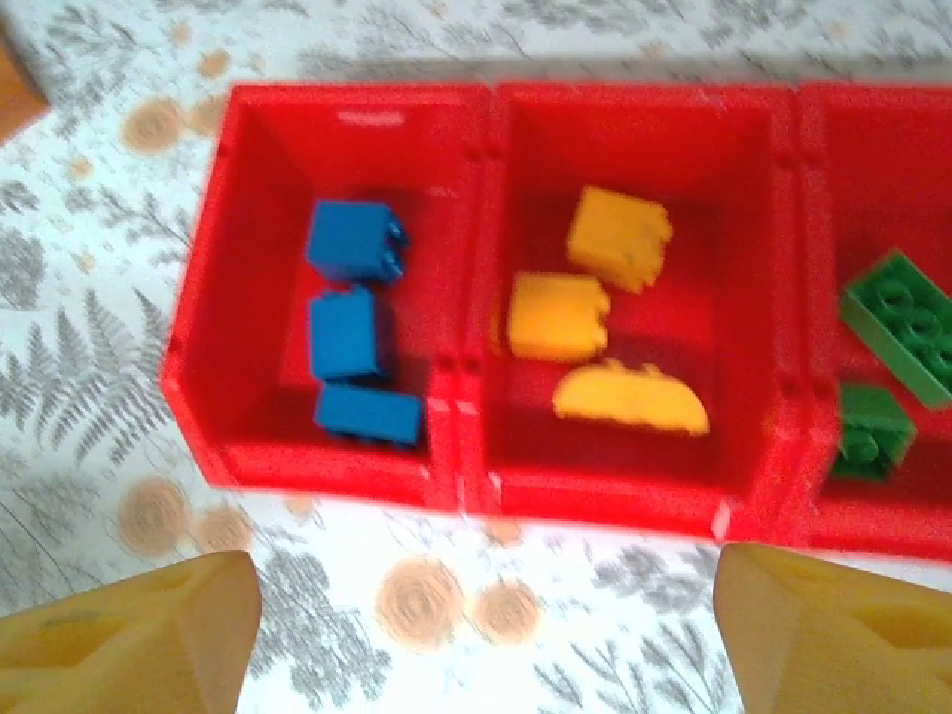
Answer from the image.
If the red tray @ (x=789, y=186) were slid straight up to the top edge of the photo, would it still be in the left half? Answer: no
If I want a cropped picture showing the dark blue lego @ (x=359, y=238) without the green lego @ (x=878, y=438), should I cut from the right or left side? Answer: right
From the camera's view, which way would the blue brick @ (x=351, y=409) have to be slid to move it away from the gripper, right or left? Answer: left
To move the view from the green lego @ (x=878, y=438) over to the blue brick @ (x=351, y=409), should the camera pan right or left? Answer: left
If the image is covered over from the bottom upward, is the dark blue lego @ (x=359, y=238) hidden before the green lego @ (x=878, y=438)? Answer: no
